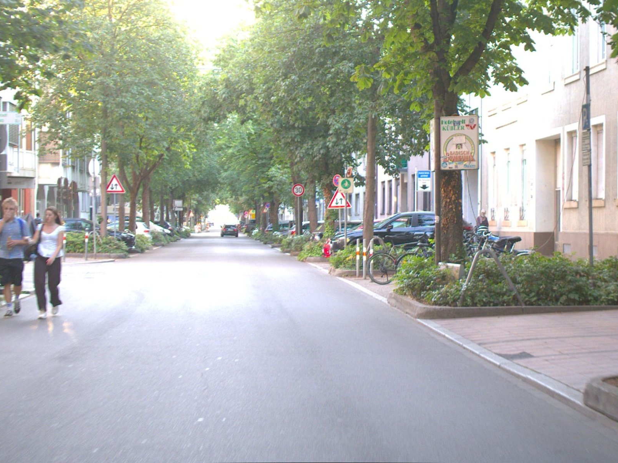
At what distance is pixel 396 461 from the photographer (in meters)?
8.41

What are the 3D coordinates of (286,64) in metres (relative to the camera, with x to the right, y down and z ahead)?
(-0.56, -4.05, 32.35)

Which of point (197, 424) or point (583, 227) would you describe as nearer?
point (197, 424)

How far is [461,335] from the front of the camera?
17.4m

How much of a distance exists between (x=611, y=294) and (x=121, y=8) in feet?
112

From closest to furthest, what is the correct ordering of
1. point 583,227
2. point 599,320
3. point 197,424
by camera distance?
point 197,424 → point 599,320 → point 583,227

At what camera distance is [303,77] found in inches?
1254

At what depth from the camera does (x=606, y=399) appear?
10.2m

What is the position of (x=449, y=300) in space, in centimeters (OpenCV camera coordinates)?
(215, 106, 2030)

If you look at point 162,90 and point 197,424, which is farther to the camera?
point 162,90

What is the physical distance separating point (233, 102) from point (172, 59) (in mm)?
4406

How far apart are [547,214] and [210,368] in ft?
93.7

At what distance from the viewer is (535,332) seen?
17250 millimetres

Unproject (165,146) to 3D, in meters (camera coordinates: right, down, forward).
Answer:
(-6.32, -3.72, 58.41)

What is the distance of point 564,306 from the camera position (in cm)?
1992

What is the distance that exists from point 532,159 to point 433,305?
22.4m

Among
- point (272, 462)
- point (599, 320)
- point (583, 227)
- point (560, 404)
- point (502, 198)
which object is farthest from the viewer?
point (502, 198)

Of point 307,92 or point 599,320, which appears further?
point 307,92

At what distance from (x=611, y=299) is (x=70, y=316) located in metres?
8.15

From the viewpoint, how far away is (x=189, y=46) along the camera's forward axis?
5155 centimetres

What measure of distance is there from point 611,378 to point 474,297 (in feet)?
25.0

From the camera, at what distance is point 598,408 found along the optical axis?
33.8 feet

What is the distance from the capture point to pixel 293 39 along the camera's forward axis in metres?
33.1
